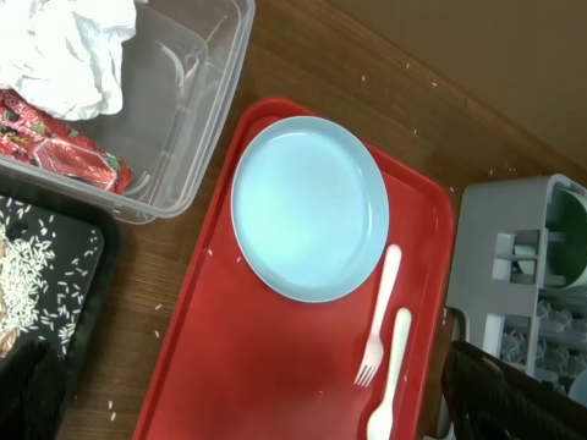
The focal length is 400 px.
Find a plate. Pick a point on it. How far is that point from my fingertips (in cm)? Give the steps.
Where the fingertips would meet: pixel (249, 361), depth ≈ 9.5 cm
Plate: pixel (308, 188), depth ≈ 41.0 cm
Ahead = object depth - fingertip depth = 41.0 - 9.5 = 31.5 cm
Right of the fingertips ≈ 5.7 cm
Down from the fingertips ≈ -6.7 cm
Distance = √(ahead² + right² + down²) = √(31.5² + 5.7² + (-6.7)²) = 32.7 cm
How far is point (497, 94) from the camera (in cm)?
52.7
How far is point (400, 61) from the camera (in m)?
0.488
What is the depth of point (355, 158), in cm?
42.6
